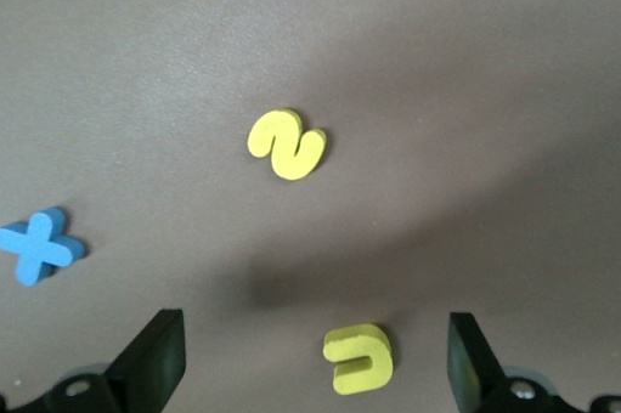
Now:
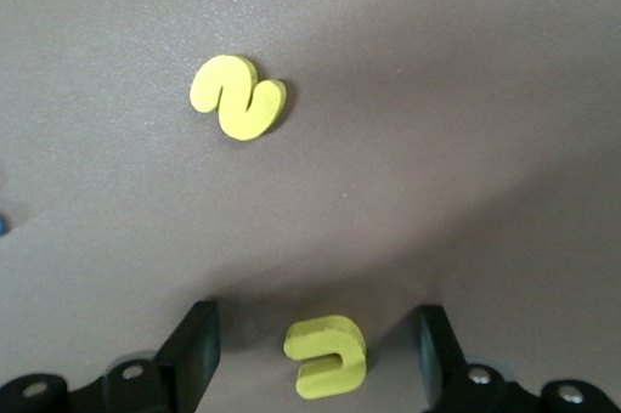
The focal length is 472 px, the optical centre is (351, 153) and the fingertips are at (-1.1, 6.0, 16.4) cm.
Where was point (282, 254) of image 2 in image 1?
[320, 272]
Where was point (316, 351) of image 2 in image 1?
[350, 354]
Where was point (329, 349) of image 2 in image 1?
[361, 352]
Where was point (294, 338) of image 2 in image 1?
[332, 343]
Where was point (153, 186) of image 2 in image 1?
[213, 216]
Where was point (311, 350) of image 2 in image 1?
[346, 353]
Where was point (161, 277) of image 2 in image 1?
[217, 292]
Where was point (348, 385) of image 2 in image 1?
[377, 383]
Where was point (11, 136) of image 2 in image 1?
[92, 175]
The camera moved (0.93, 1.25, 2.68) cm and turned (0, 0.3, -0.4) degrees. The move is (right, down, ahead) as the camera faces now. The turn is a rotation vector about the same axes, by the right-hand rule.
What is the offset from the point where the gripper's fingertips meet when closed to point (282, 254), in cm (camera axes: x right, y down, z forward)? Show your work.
In image 1: (320, 272)
Lens distortion: small
With the camera's turn undone = (320, 272) rotated by (0, -0.3, 0.4) degrees = (317, 272)
Shift in x = 317 - 282 = 35 px
Pixels from centre = 317 - 351 = -34 px
Depth = (focal length × move right - pixels from centre × move ahead) / shift = (472 × 0.93 - (-34) × 2.68) / 35 = (438.96 - (-91.12)) / 35 = 530.08 / 35 = 15.1 cm
Right of the camera = (x - centre x) × depth / focal length = (282 - 351) × 15.1 / 472 = -2.2 cm
Down from the camera = (y - centre y) × depth / focal length = (254 - 153) × 15.1 / 472 = 3.2 cm
From the fingertips = (right, down, depth) - fingertips = (-2.2, 3.2, 15.1) - (-1.1, 6.0, 16.4) = (-1.1, -2.8, -1.3) cm
If I closed now, would that point be between the fingertips? no
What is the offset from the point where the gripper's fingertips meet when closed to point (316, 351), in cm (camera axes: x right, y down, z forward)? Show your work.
In image 1: (350, 354)
Lens distortion: small
With the camera's turn undone = (350, 354) rotated by (0, -0.3, 0.4) degrees = (346, 354)
Shift in x = 346 - 316 = 30 px
Pixels from centre = 346 - 351 = -5 px
Depth = (focal length × move right - pixels from centre × move ahead) / shift = (472 × 0.93 - (-5) × 2.68) / 30 = (438.96 - (-13.4)) / 30 = 452.36 / 30 = 15.1 cm
Right of the camera = (x - centre x) × depth / focal length = (316 - 351) × 15.1 / 472 = -1.1 cm
Down from the camera = (y - centre y) × depth / focal length = (351 - 153) × 15.1 / 472 = 6.3 cm
From the fingertips = (right, down, depth) - fingertips = (-1.1, 6.3, 15.1) - (-1.1, 6.0, 16.4) = (0.0, 0.3, -1.3) cm
If I closed now, would that point be between the fingertips? yes
